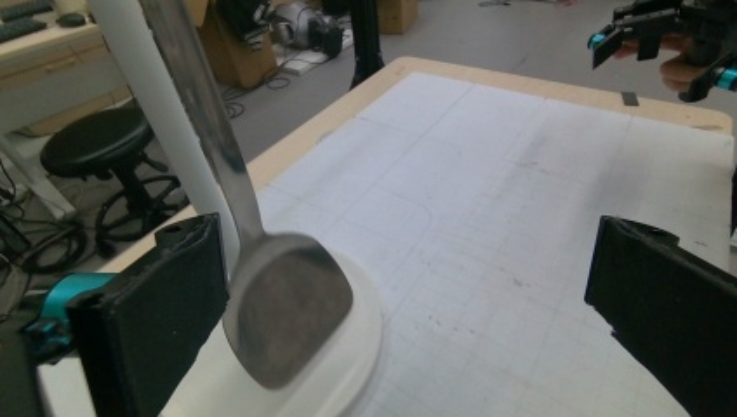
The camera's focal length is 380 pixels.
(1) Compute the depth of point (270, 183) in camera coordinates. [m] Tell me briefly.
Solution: In camera coordinates, point (270, 183) has a depth of 0.525 m.
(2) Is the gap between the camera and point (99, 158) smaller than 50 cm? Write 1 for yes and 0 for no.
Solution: 0
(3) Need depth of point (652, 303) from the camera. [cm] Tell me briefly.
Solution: Relative to the camera, point (652, 303) sits at a depth of 7.4 cm.
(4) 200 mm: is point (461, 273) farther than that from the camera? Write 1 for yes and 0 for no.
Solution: 1
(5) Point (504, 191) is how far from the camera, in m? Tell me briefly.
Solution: The z-distance from the camera to point (504, 191) is 0.470 m.
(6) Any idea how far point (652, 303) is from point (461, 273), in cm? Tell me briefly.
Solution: In the real scene, point (652, 303) and point (461, 273) are separated by 32.0 cm, point to point.
